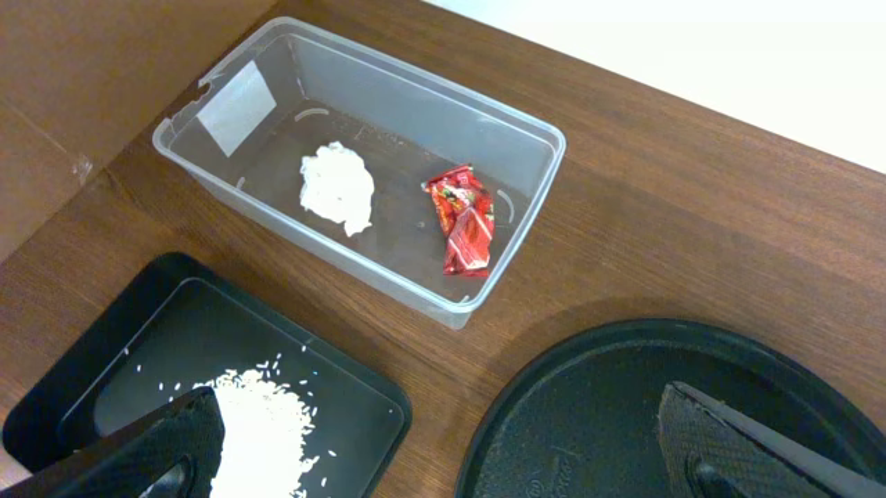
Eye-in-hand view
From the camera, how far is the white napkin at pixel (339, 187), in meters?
Depth: 0.432 meters.
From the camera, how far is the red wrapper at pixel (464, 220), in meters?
Depth: 0.417 meters.
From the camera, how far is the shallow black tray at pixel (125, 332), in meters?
Depth: 0.389 meters.
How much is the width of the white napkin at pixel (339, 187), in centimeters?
Around 7.2 centimeters, I'd say.
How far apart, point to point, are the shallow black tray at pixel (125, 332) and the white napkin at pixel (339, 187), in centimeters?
About 22.6 centimeters, straight-line.
